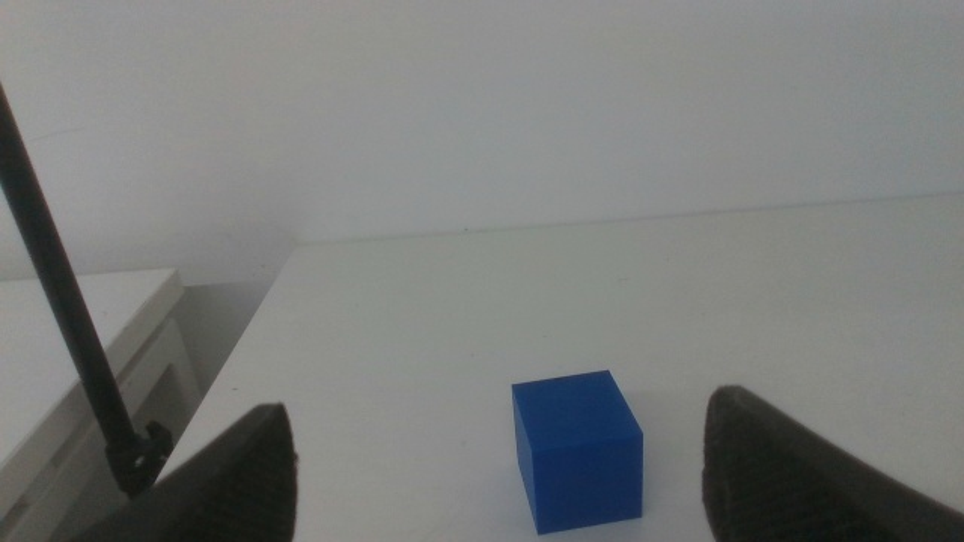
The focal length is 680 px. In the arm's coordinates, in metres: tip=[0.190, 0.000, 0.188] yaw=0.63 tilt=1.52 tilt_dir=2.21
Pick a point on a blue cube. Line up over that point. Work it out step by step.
Blue cube: pixel (577, 428)
Where the gripper would land: below the picture
Gap right in the picture: about 0.026 m
Gap up in the picture: about 0.147 m
Picture right, in the arm's axes = (cos(yaw), sin(yaw)) = (cos(0.63), sin(0.63)) = (0.808, 0.589)
Picture up, in the arm's axes = (-sin(yaw), cos(yaw)) = (-0.589, 0.808)
Move = gap right * picture right + gap up * picture up = 0.026 * (0.808, 0.589) + 0.147 * (-0.589, 0.808) = (-0.066, 0.134) m
Goal = tip + move = (0.190, 0.000) + (-0.066, 0.134) = (0.124, 0.134) m
Length of the move = sqrt((-0.066)^2 + 0.134^2) = 0.149 m
Lined up before the move (within 0.02 m)? 0.149 >= 0.02, so no
